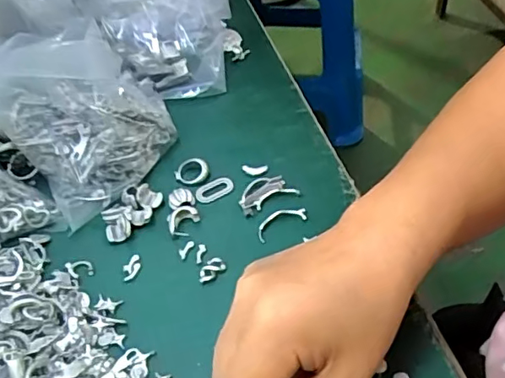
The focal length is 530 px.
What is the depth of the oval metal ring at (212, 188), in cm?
37.2
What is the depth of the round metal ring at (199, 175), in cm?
38.0
